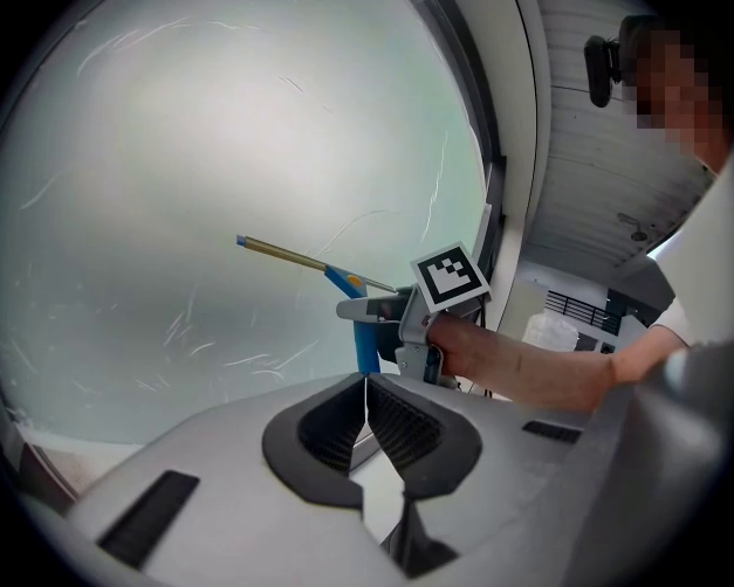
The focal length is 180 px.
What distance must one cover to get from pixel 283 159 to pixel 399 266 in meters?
0.340

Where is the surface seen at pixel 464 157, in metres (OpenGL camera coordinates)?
(0.421, 0.583, -0.590)

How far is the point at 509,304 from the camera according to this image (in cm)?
163.6

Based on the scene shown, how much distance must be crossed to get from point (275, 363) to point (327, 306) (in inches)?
5.05

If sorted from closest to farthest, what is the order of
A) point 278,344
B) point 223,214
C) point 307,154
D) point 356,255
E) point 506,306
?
point 223,214, point 307,154, point 278,344, point 356,255, point 506,306

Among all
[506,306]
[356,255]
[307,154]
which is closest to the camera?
[307,154]

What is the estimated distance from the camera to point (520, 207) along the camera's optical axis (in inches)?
58.86

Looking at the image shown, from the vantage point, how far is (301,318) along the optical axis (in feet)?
0.894

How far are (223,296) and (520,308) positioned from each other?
2.299 metres

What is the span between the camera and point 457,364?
18.1 cm

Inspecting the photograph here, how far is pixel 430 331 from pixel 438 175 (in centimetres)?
51.9

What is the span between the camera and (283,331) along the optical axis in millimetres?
255

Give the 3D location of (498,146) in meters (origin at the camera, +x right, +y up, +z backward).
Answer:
(1.059, 1.169, -0.971)

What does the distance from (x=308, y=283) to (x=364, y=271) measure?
12.5 centimetres

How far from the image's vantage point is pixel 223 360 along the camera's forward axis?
0.193m

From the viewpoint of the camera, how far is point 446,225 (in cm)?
60.7

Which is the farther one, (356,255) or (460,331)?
(356,255)

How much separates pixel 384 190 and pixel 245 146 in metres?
0.253

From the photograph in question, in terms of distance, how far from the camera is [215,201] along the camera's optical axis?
140 mm

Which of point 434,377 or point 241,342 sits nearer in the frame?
point 434,377

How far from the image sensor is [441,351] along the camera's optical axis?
187 mm

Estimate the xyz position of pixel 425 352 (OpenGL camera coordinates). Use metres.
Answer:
(0.064, -0.065, -0.184)
